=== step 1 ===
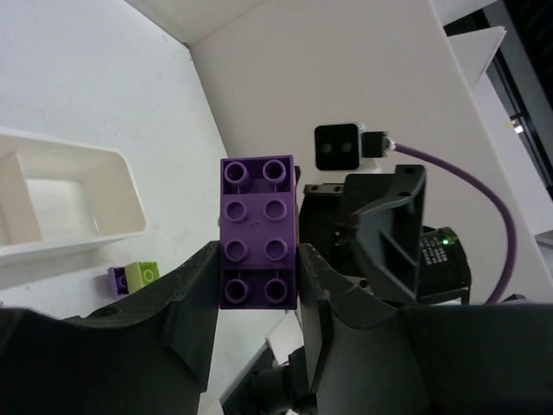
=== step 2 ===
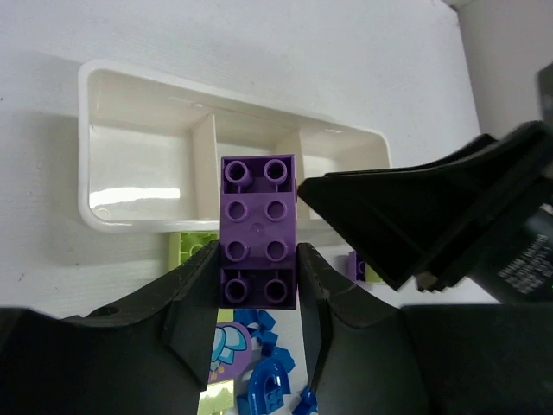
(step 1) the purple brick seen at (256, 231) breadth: 0.032 metres
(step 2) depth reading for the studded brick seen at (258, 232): 0.138 metres
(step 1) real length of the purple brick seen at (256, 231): 0.063 metres
